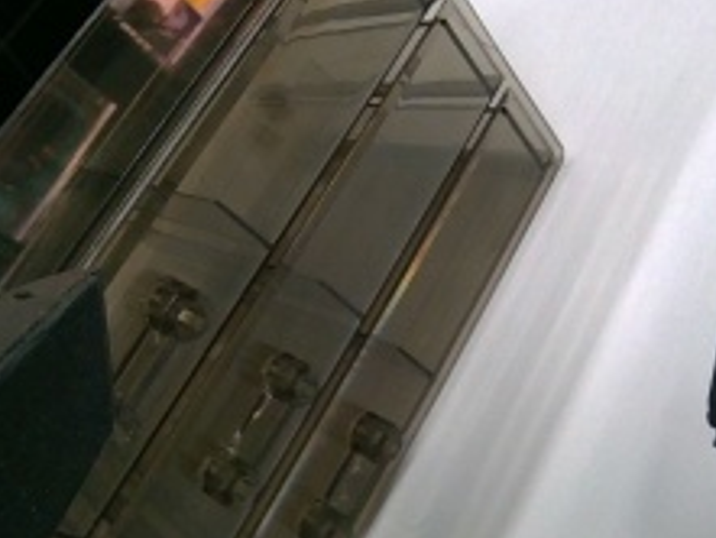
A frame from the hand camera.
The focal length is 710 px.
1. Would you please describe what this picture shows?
A tilted close-up shows a smoky, translucent plastic drawer unit with knobbed drawers beside a white surface, with a dark object at the left edge.
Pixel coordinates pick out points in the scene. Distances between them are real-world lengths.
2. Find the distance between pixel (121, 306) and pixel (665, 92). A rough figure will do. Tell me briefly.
I'd say 17 centimetres.
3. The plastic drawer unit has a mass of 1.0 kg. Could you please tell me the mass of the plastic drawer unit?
The plastic drawer unit has a mass of 1.0 kg.
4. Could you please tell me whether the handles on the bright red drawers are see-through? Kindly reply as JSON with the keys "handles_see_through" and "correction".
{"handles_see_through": true, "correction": "The drawers are not bright red; they are a smoky grey-brown."}
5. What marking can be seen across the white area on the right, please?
Faint, soft grey streaks
